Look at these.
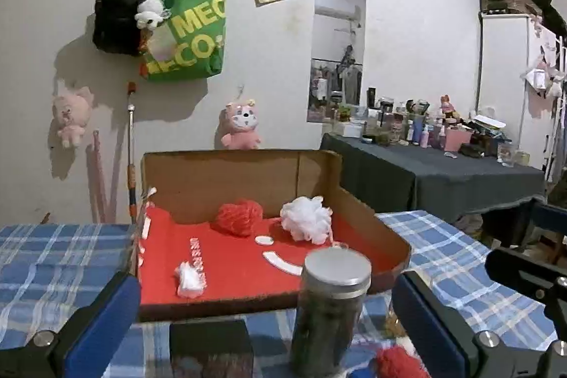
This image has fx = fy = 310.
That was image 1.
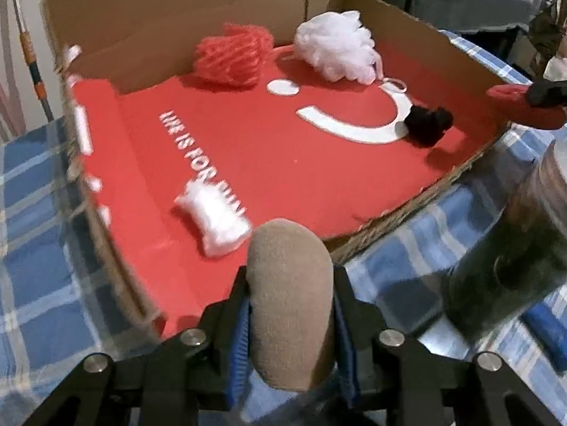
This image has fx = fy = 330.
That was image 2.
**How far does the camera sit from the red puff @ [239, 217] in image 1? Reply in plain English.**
Somewhere near 519 millimeters.

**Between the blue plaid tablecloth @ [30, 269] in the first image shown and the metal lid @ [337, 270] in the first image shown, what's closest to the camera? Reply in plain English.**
The closer one is the metal lid.

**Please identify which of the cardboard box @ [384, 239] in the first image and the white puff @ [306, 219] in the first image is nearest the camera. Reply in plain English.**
Looks like the cardboard box.

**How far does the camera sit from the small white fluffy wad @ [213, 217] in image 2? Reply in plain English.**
196 millimeters, roughly.

